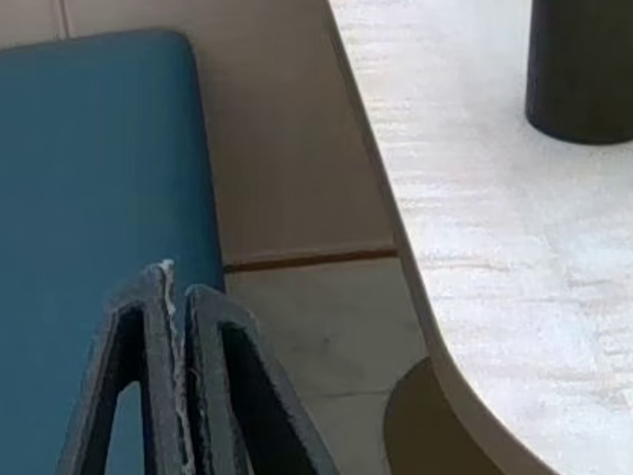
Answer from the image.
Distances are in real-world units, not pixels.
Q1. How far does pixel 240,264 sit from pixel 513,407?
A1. 53.3 inches

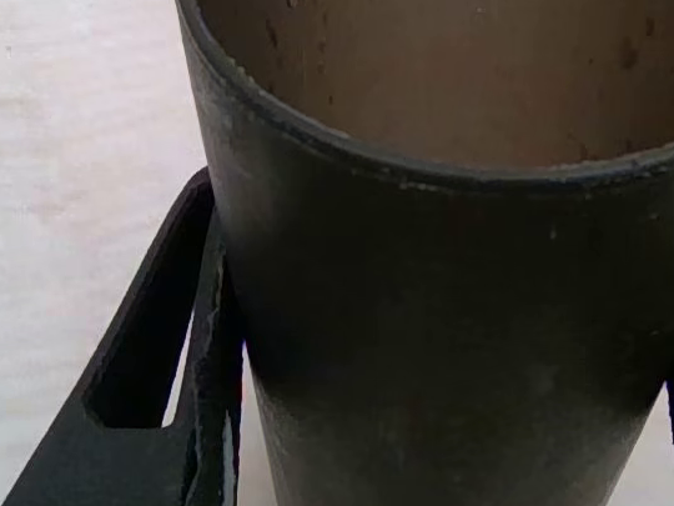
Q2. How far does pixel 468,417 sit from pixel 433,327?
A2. 0.6 inches

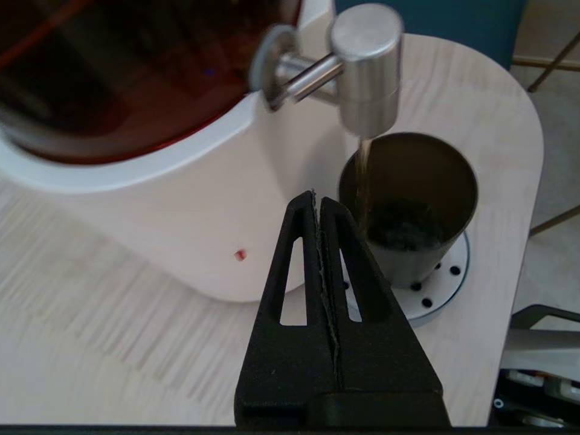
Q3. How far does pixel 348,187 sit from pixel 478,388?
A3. 8.1 inches

